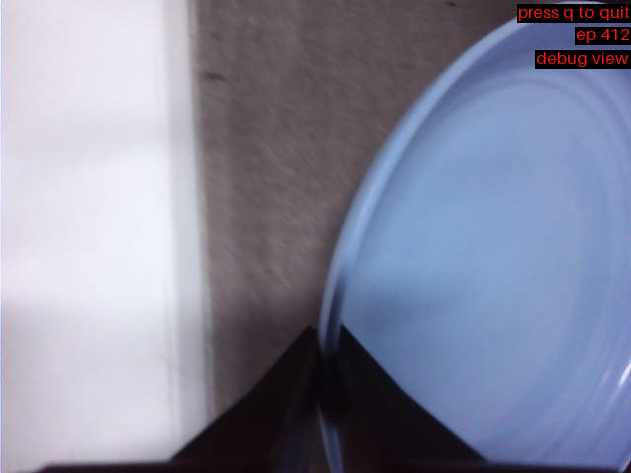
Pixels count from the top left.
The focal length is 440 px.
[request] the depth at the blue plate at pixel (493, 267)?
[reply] about 18.3 centimetres
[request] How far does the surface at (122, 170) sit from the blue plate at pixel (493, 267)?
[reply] about 15.8 centimetres
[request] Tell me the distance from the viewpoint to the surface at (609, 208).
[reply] about 20.3 centimetres
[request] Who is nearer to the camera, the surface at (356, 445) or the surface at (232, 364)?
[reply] the surface at (356, 445)
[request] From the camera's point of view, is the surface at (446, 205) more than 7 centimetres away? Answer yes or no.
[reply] yes
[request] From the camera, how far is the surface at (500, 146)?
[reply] about 16.7 centimetres
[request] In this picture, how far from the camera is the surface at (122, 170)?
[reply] about 18.6 centimetres
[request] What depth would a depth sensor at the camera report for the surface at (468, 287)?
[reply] about 17.9 centimetres
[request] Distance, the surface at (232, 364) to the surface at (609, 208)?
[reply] about 18.5 centimetres
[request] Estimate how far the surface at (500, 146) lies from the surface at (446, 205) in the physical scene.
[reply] about 3.1 centimetres
